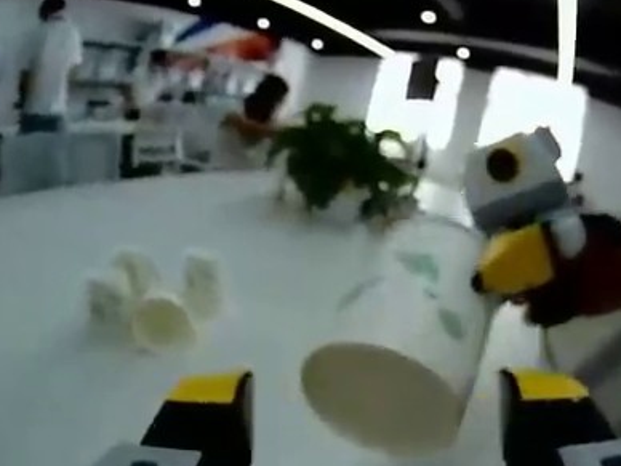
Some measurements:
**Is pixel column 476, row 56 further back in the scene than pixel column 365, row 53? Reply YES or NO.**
NO

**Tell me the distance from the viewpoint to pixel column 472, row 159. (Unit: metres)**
0.23 m

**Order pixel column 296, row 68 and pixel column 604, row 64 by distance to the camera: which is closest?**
Pixel column 604, row 64

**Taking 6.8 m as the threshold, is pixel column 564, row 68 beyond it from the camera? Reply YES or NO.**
NO

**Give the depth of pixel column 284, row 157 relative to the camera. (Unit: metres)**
0.91 m

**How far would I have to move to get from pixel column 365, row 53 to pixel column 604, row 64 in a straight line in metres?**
4.19 m

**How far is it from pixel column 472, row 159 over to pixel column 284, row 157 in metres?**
0.72 m

